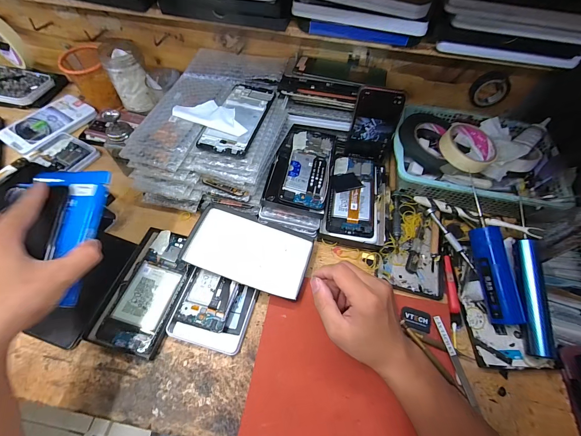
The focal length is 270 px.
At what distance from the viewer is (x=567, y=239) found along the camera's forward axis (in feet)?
1.110

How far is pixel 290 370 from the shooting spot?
0.338m

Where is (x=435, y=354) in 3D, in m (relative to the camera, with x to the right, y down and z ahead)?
(0.187, 0.176, 0.346)

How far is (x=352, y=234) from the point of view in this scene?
413 millimetres

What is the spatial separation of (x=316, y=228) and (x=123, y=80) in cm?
45.9

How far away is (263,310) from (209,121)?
11.17 inches

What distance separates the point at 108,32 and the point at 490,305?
78.0cm

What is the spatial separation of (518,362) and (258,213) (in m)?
0.403

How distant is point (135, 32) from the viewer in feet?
1.645

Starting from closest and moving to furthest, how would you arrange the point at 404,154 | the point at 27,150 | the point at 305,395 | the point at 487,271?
1. the point at 305,395
2. the point at 487,271
3. the point at 404,154
4. the point at 27,150

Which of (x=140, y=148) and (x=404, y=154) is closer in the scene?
(x=140, y=148)

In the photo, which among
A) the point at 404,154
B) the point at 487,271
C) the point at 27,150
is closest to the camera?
the point at 487,271

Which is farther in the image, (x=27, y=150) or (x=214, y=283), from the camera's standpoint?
(x=27, y=150)

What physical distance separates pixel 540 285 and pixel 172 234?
521 millimetres

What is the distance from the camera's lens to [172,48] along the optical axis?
20.05 inches

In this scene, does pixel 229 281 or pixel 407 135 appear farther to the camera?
pixel 407 135

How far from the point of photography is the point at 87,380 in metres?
0.333

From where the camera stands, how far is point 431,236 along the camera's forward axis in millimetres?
438

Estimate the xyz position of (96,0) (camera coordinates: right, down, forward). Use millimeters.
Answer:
(-307, -344, 426)

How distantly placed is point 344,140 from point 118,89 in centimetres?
45.1

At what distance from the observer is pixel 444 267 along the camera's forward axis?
1.318 ft

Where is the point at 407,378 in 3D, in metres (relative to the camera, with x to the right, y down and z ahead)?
(0.121, 0.167, 0.279)

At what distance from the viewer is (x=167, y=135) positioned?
0.382m
